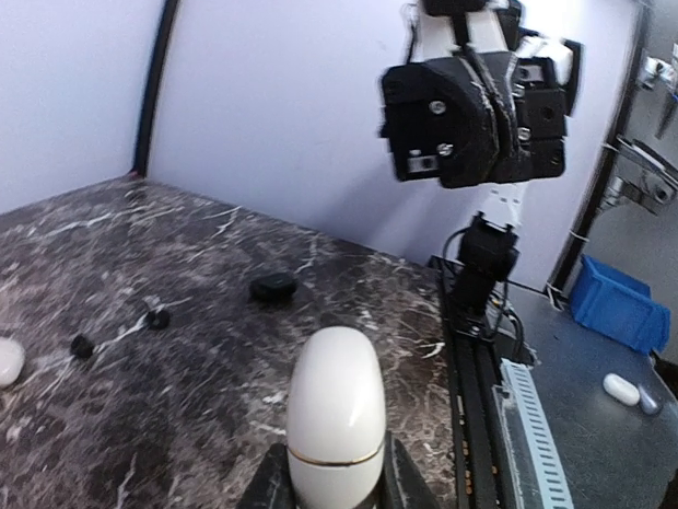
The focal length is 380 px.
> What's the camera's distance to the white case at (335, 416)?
Roughly 7.3 cm.
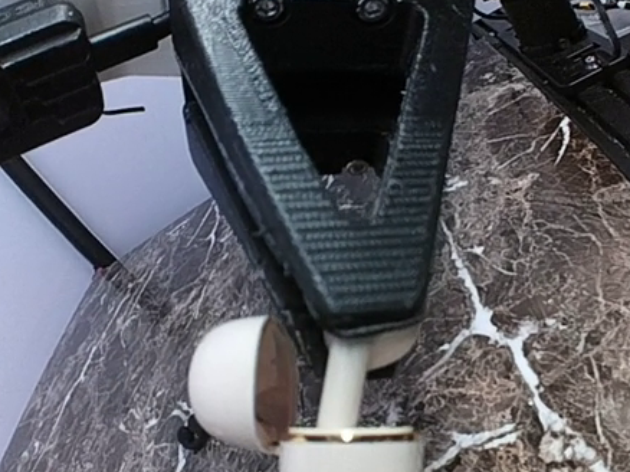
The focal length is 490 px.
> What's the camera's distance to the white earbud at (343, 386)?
Roughly 6.9 cm.
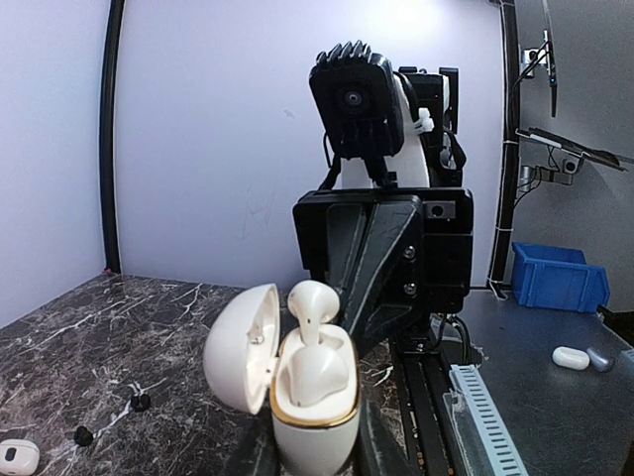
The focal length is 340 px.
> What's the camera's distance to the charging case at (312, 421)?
Roughly 6.7 cm.
